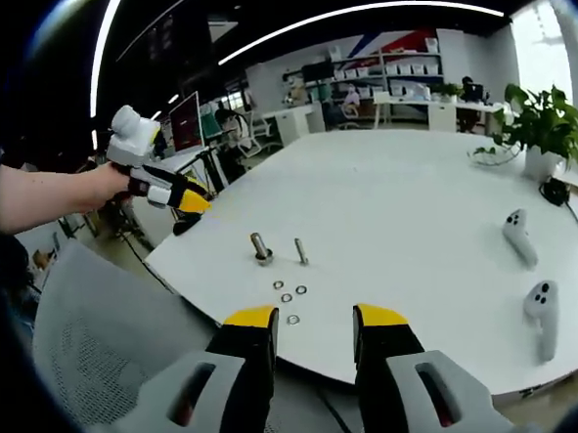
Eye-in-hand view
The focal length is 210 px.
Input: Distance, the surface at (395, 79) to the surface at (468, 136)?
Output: 186 inches
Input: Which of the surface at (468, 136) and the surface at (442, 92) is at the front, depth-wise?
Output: the surface at (468, 136)
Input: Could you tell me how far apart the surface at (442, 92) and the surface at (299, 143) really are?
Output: 114 inches
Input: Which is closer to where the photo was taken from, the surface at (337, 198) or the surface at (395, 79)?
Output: the surface at (337, 198)
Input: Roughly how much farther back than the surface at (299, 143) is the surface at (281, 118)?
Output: 95 inches
